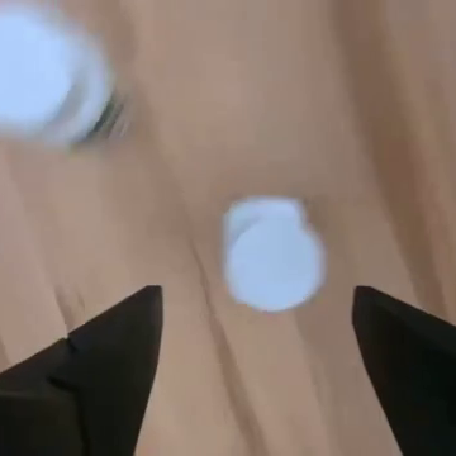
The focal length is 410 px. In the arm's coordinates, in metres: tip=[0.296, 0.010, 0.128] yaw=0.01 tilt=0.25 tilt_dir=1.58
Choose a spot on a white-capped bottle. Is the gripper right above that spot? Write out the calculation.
White-capped bottle: pixel (272, 253)
Going straight down, the gripper lands at: (249, 262)
Gap right in the image ≈ 0.010 m
Gap up in the image ≈ 0.003 m
Image right, in the arm's axes = (cos(yaw), sin(yaw)) = (cos(0.01), sin(0.01)) = (1.000, 0.010)
Image up, in the arm's axes = (-sin(yaw), cos(yaw)) = (-0.010, 1.000)
Move = gap right · image right + gap up · image up = 0.010 · (1.000, 0.010) + 0.003 · (-0.010, 1.000) = (0.010, 0.003) m
Target = tip + move = (0.296, 0.010) + (0.010, 0.003) = (0.306, 0.013) m
Distance to move = √(0.010² + 0.003²) = 0.010 m
Lined up (within 0.02 m)? 0.010 < 0.02, so yes
